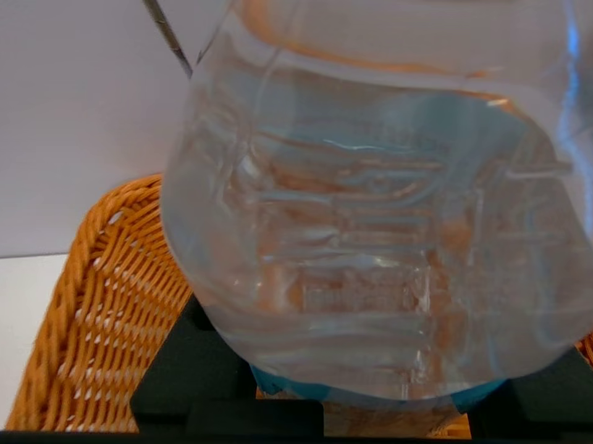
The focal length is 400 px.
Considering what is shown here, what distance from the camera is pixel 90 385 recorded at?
0.204m

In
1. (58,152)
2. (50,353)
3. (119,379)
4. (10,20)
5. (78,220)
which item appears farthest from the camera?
(78,220)

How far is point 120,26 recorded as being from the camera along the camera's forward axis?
171mm

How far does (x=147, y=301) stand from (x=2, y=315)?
6.93 inches

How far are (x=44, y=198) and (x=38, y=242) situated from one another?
0.075 m

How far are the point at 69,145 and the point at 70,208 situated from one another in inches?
2.89

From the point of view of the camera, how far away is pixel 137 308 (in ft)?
0.788

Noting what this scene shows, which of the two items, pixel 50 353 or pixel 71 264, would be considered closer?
pixel 50 353

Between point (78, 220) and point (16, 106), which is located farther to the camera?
point (78, 220)

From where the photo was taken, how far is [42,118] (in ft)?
0.719

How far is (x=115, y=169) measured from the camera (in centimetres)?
25.4

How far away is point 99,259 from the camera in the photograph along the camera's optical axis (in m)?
0.228

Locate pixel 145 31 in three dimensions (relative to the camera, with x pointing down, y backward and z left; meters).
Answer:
(-0.080, -0.172, 0.063)

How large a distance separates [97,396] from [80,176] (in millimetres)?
135

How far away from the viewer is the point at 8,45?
0.182m

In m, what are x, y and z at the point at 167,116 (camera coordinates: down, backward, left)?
(-0.055, -0.215, 0.067)

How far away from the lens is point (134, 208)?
0.803 ft

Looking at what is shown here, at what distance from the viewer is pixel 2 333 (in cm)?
32.7

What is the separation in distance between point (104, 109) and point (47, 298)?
20.5cm

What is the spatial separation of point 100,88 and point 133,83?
0.057 feet

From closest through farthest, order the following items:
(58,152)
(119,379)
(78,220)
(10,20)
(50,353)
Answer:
(10,20) < (50,353) < (119,379) < (58,152) < (78,220)

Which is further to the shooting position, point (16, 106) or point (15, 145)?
point (15, 145)

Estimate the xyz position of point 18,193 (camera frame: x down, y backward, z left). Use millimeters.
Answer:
(-19, -281, 189)
